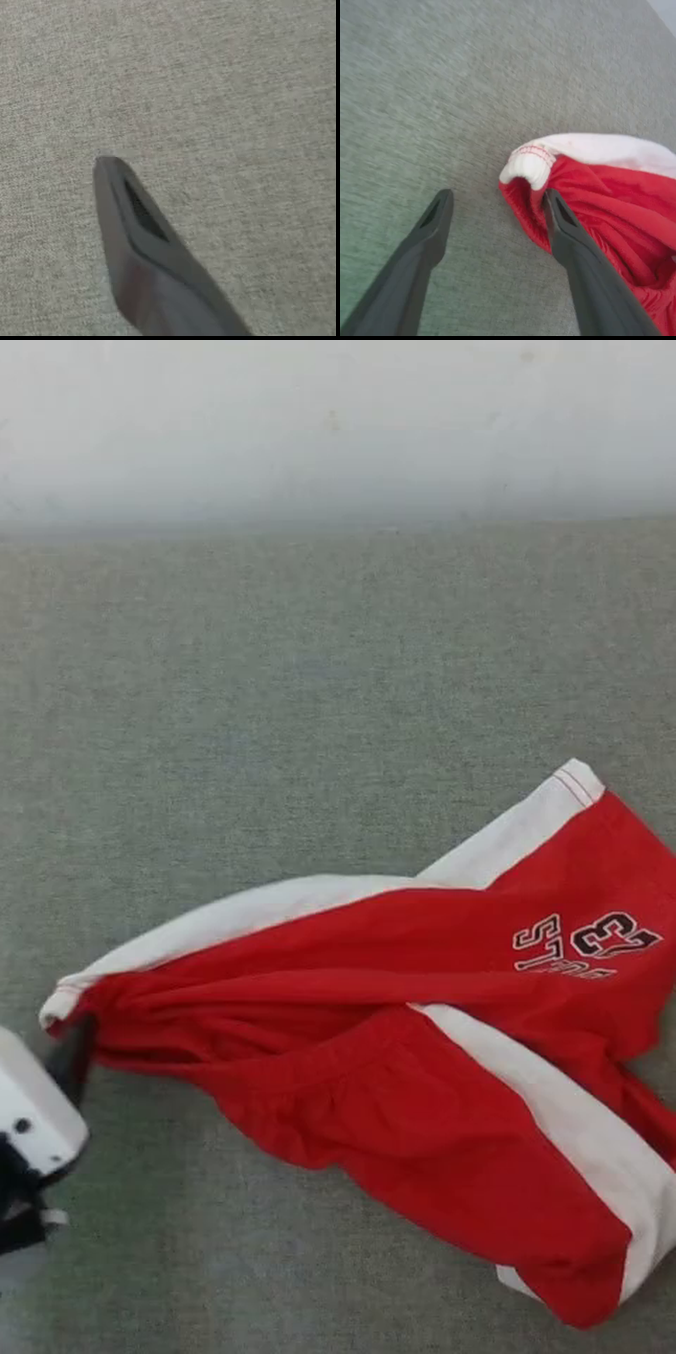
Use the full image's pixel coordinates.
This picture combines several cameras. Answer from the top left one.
**Which one is more in the foreground, the spot at pixel <329, 196> or the spot at pixel <55, 8>? Reply in plain English.**
Of the spot at pixel <329, 196> and the spot at pixel <55, 8>, the camera is closer to the spot at pixel <329, 196>.

**Quick sanity check: the spot at pixel <240, 127> more than 10 centimeters out from the camera?**
yes

**What depth does the camera see the spot at pixel <50, 220> at (centimetres)? No need to be exact. Reply in plain English.**
The depth of the spot at pixel <50, 220> is 18 centimeters.

**what is the distance from camera to the spot at pixel <141, 135> minus the distance to the spot at pixel <185, 290>
I need it in centimetres. No need to be exact. Reply in plain English.**
The difference in camera distance, the spot at pixel <141, 135> minus the spot at pixel <185, 290>, is 12 centimeters.

**depth from camera for the spot at pixel <100, 70>
I need it in centimetres. No need to be exact. Reply in plain English.**
From where the picture was taken, the spot at pixel <100, 70> is about 21 centimeters away.

